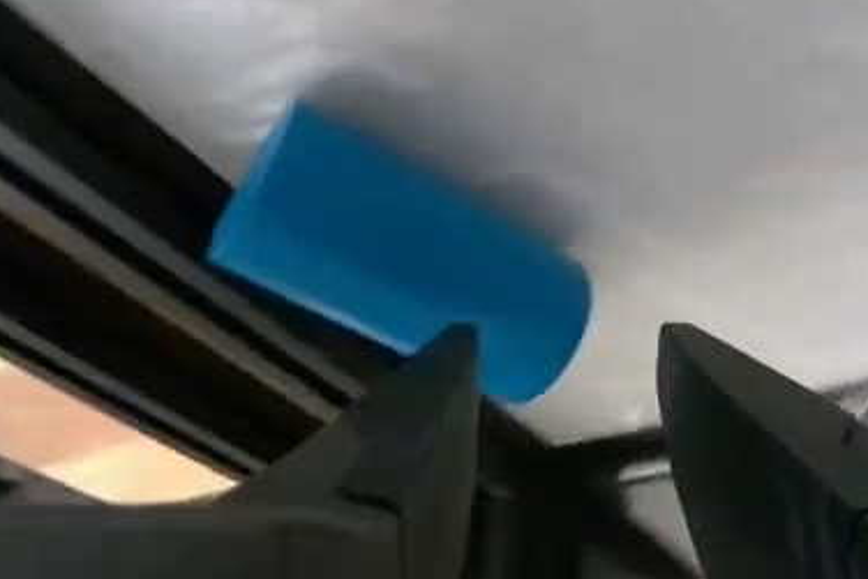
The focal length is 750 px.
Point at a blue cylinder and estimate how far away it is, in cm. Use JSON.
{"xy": [349, 231], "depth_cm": 11.7}
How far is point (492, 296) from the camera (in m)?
0.13
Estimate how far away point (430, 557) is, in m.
0.07
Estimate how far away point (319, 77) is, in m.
0.12
